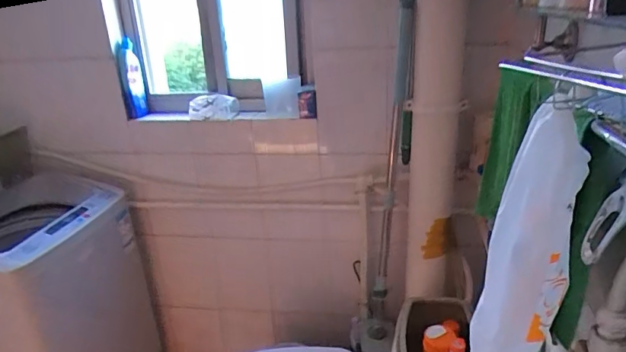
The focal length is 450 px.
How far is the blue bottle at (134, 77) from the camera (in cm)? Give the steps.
Edge pixels: (124, 36), (139, 118)
Actual span ≈ 25.6 cm
Span in pixels = √((139 − 124)² + (118 − 36)²) = 83 px
Distance from the camera = focal length × actual span / span in pixels = 450 × 25.6 / 83 = 138.8 cm
